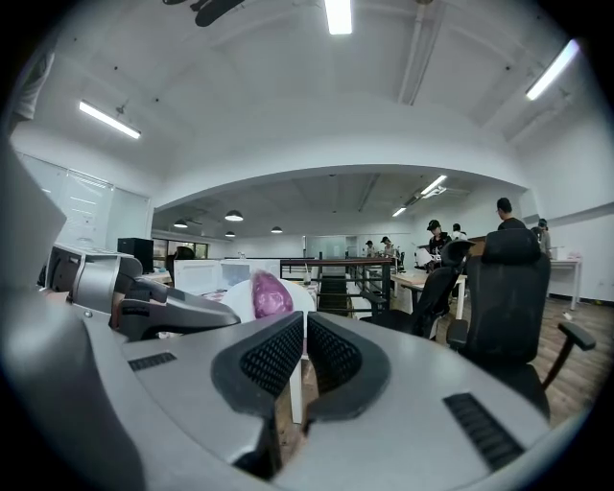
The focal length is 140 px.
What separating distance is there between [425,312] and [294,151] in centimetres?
222.5

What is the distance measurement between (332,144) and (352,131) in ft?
1.16

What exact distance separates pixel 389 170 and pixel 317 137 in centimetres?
108.0

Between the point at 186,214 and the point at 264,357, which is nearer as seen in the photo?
the point at 264,357

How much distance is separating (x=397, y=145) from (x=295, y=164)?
139.8 centimetres

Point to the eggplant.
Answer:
(270,294)

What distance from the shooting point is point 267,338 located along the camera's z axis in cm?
6.8

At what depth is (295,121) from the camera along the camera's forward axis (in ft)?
5.84

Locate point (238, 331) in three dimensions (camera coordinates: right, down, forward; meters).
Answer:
(-0.041, 0.051, 0.072)

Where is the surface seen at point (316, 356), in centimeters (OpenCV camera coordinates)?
(0.6, 8.2, 9.0)

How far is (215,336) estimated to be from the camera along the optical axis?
0.06 metres

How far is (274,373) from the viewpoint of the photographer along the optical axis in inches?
2.69

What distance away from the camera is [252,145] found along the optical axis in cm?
193.7

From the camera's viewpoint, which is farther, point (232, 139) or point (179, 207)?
point (179, 207)

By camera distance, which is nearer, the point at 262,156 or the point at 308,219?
the point at 262,156

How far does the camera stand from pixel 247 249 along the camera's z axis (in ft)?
19.74

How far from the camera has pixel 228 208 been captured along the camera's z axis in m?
5.11

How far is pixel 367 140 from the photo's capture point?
159.9 cm
